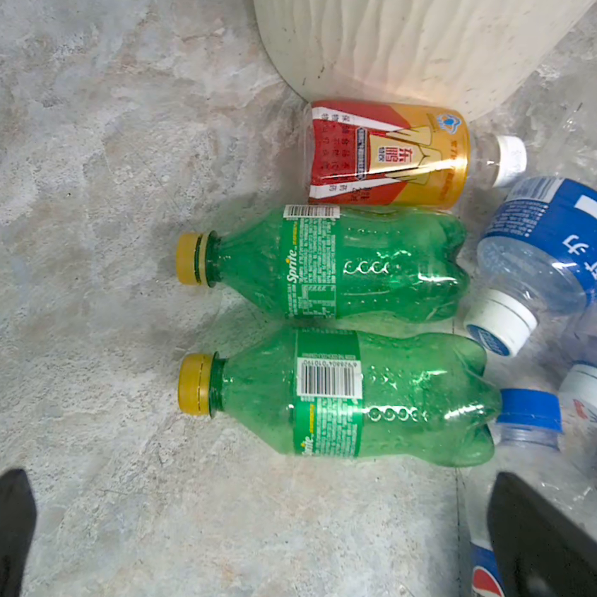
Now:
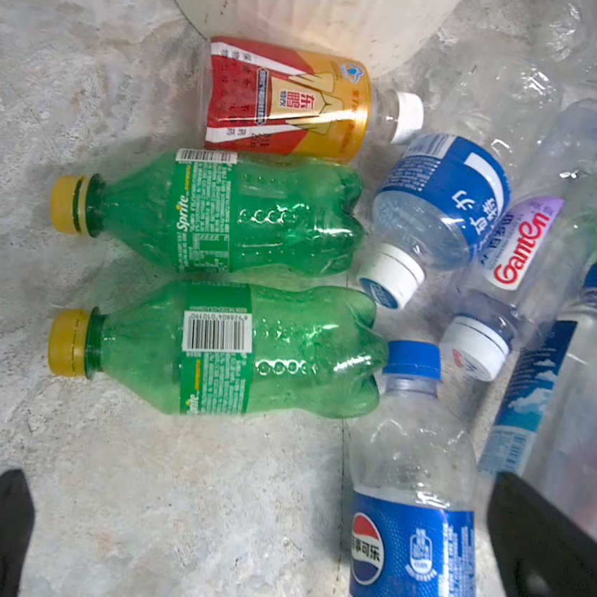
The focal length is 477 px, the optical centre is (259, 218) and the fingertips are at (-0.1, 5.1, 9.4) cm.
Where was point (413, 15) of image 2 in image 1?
[510, 62]
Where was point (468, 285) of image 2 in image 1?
[587, 331]
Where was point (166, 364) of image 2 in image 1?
[280, 406]
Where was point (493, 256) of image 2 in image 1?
out of view
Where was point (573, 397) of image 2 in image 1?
out of view
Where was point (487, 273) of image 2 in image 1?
out of view
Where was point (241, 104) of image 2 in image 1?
[342, 162]
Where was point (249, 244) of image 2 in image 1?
[355, 293]
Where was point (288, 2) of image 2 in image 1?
[383, 65]
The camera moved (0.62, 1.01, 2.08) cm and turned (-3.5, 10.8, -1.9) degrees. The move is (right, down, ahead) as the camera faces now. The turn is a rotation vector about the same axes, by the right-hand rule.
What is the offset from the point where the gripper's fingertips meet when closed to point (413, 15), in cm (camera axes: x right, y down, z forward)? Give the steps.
In image 1: (510, 62)
Lens distortion: small, but non-square pixels can throw off triangulation
Depth ≈ 26.6 cm
Right of the camera ≈ 8.6 cm
Down from the camera ≈ -10.6 cm
Offset = (right, down, depth) − fingertips = (8.6, -10.6, 26.6) − (-0.1, 5.1, 9.4) = (8.7, -15.7, 17.2) cm
Is that point where the fingertips would close? no
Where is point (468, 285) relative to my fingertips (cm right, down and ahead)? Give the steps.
In image 1: (587, 331)
Lens distortion: small, but non-square pixels can throw off triangulation
Depth ≈ 26.3 cm
Right of the camera ≈ 11.5 cm
Down from the camera ≈ 3.5 cm
Offset = (right, down, depth) − fingertips = (11.5, 3.5, 26.3) − (-0.1, 5.1, 9.4) = (11.6, -1.6, 16.9) cm
Is that point where the fingertips would close? no
